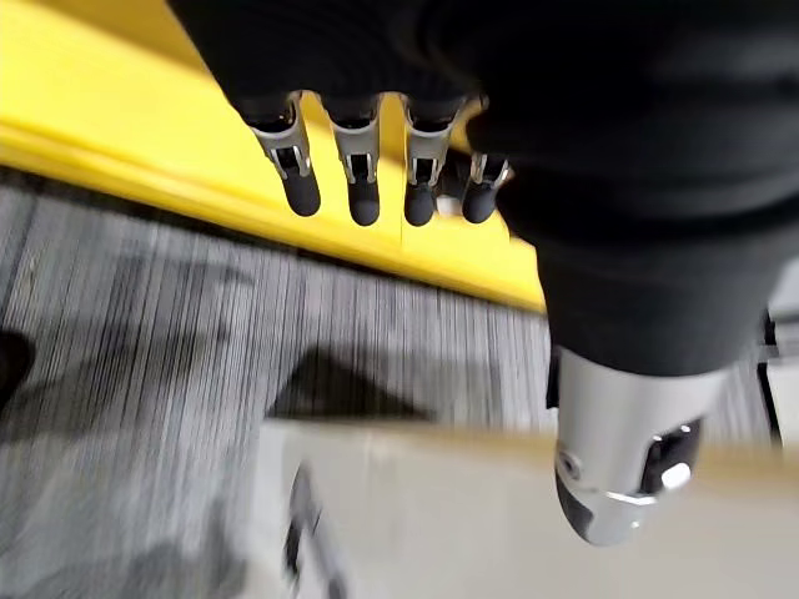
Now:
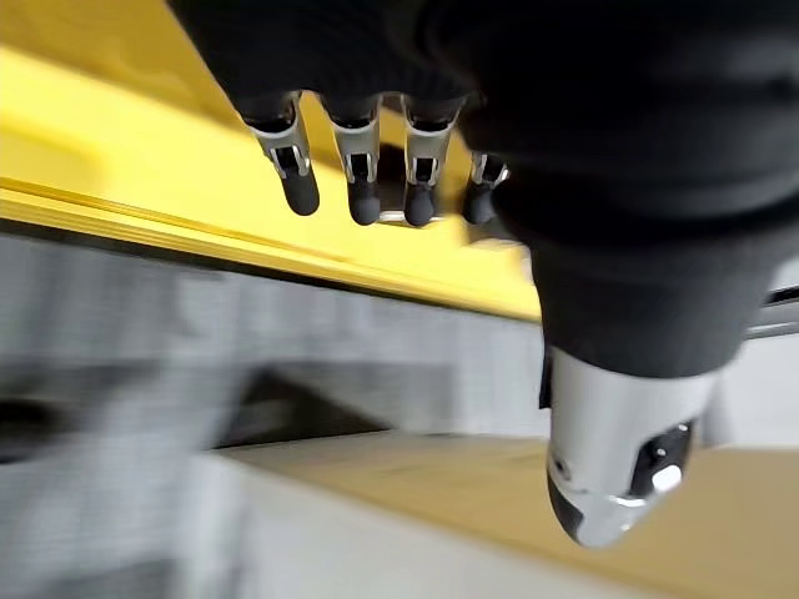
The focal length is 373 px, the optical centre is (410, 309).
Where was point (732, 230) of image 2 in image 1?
on the gripper
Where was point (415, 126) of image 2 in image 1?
on the gripper
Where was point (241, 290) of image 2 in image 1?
[294, 272]
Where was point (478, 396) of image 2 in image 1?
[518, 393]
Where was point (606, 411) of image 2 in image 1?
on the gripper
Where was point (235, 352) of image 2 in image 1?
[288, 331]
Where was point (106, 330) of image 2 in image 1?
[174, 301]
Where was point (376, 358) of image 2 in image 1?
[419, 347]
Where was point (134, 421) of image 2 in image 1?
[195, 388]
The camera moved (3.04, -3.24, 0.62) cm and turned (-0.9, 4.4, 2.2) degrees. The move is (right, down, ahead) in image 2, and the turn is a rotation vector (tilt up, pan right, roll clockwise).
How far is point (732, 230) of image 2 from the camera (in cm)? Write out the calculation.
In image 1: it moves with the camera, so can't triangulate
Estimated depth ≈ 5.2 cm
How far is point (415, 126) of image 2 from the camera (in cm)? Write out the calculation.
In image 1: it moves with the camera, so can't triangulate
Estimated depth ≈ 12.2 cm
